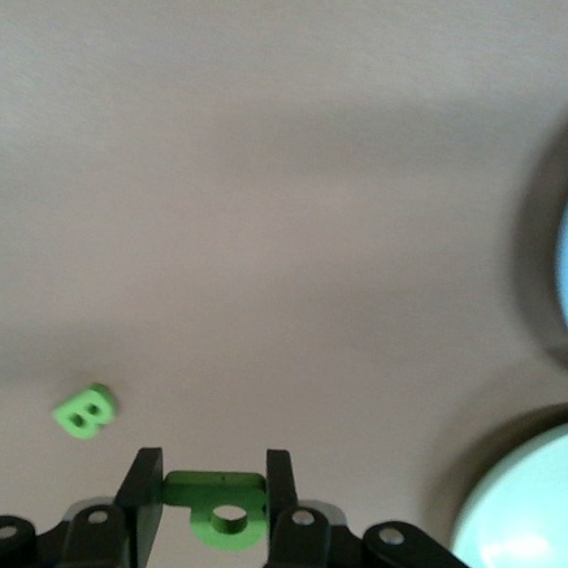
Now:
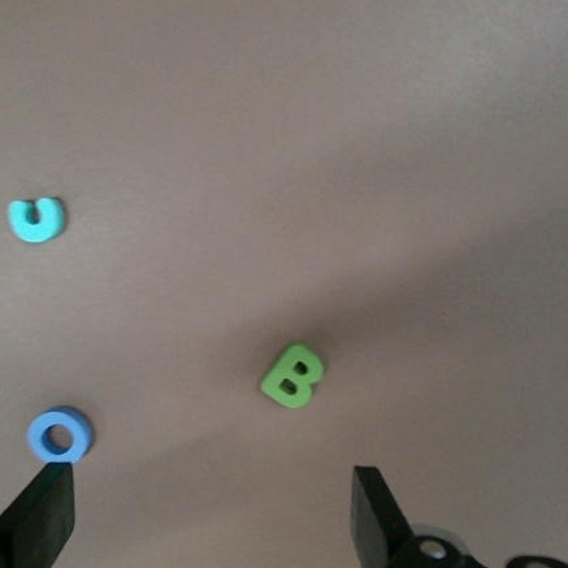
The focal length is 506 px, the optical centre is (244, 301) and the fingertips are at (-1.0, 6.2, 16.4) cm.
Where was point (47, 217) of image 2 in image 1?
out of view
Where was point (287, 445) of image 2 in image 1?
[65, 463]
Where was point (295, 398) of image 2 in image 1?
[81, 430]
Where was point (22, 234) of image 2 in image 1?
out of view
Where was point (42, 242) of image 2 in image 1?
out of view
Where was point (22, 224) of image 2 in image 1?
out of view
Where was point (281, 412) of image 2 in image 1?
[67, 438]
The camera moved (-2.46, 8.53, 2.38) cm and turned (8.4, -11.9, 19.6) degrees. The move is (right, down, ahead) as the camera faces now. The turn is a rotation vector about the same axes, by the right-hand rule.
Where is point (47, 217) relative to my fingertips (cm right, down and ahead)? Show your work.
Match in image 1: out of view, so can't triangulate
Depth ≈ 25.0 cm
Right of the camera = (x - centre x) × depth / focal length = (47 - 244) × 25.0 / 506 = -9.7 cm
Down from the camera = (y - centre y) × depth / focal length = (217 - 301) × 25.0 / 506 = -4.2 cm
From the fingertips = (right, down, depth) - fingertips = (-9.7, -4.2, 25.0) - (-1.0, 6.2, 16.4) = (-8.7, -10.4, 8.6) cm
Between the fingers? no
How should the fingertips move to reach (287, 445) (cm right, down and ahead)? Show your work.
Match in image 1: (65, 463)
Lens distortion: small
Without the rotation = (65, 463) rotated by (-8.4, 11.9, -19.6) degrees = (245, 575)
Parallax in y = 575 - 445 = 130 px
Pixels from centre = 575 - 301 = 274 px
Depth = (focal length × move down - pixels from centre × move ahead) / parallax = (506 × 8.53 - 274 × 2.38) / 130 = (4316.18 - 652.12) / 130 = 3664.06 / 130 = 28.2 cm
Right of the camera = (x - centre x) × depth / focal length = (287 - 244) × 28.2 / 506 = 2.4 cm
Down from the camera = (y - centre y) × depth / focal length = (445 - 301) × 28.2 / 506 = 8.0 cm
From the fingertips = (right, down, depth) - fingertips = (2.4, 8.0, 28.2) - (-1.0, 6.2, 16.4) = (3.4, 1.8, 11.8) cm
Between the fingers? no
